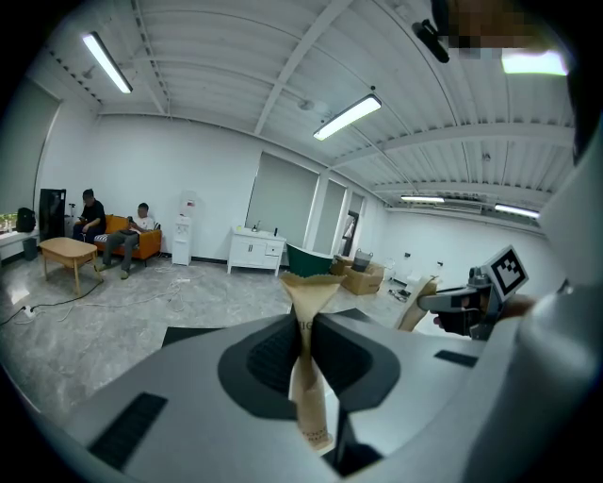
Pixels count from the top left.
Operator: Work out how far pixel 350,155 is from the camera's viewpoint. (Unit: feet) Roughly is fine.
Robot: 9 feet.
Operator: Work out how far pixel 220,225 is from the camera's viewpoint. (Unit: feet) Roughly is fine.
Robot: 8 feet.
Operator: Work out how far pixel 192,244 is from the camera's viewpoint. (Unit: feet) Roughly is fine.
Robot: 8 feet.
